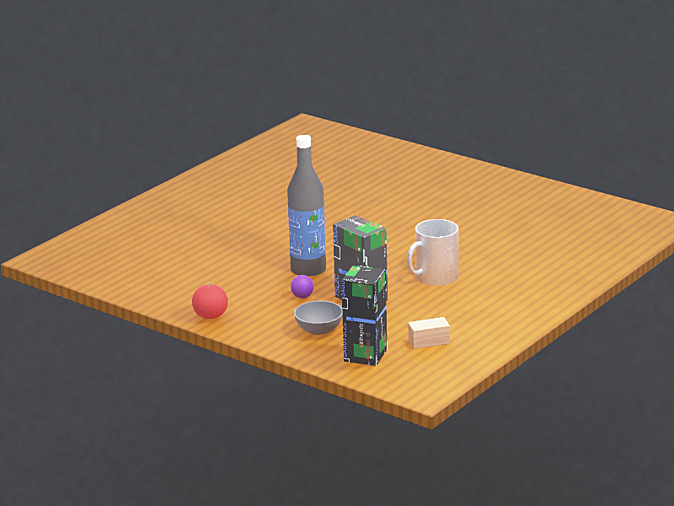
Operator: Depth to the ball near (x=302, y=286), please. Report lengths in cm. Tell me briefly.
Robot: Depth: 422 cm.
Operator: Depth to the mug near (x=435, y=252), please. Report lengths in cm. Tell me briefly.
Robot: Depth: 425 cm.
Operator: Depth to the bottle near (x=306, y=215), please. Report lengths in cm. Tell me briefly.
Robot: Depth: 428 cm.
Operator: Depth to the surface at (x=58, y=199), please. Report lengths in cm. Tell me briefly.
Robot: Depth: 679 cm.
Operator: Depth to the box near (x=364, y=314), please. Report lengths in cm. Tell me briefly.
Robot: Depth: 394 cm.
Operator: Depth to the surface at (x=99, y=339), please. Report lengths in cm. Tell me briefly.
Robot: Depth: 589 cm.
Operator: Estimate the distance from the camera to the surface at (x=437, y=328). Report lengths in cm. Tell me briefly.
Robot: That's 403 cm.
